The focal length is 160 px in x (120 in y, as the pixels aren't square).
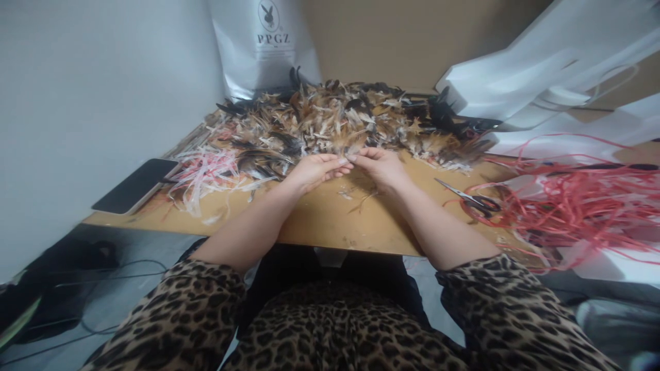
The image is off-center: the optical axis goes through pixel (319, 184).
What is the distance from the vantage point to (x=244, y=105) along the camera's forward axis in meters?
0.430

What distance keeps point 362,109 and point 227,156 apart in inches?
13.46

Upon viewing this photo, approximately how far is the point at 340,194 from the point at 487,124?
0.563 meters

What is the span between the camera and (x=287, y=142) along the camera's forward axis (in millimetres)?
371

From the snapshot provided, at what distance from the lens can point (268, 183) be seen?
35.9cm

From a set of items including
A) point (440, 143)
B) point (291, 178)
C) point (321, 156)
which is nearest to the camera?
point (291, 178)

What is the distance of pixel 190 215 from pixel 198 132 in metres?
0.319

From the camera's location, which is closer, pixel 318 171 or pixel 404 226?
pixel 318 171

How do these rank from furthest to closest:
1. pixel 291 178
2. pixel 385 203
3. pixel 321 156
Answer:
1. pixel 385 203
2. pixel 321 156
3. pixel 291 178

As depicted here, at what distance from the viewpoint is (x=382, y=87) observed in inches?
22.47

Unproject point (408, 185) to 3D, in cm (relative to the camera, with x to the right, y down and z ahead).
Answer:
(13.7, 0.3, 25.1)

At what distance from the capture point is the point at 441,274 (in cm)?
23.8

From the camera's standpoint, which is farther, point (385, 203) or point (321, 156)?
point (385, 203)

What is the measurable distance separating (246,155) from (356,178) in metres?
0.261

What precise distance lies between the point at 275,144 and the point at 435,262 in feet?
1.376

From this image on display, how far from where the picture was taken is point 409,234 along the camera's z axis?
0.293 metres

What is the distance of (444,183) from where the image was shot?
0.369 metres

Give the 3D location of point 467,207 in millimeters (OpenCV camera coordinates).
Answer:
(303, 65, 335)

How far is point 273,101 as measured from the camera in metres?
0.414

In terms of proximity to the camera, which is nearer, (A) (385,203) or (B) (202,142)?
(A) (385,203)

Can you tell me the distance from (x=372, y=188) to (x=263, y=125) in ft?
1.128

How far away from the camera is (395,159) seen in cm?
26.6

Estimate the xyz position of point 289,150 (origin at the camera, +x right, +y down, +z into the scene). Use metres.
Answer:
(-0.069, -0.100, 0.369)
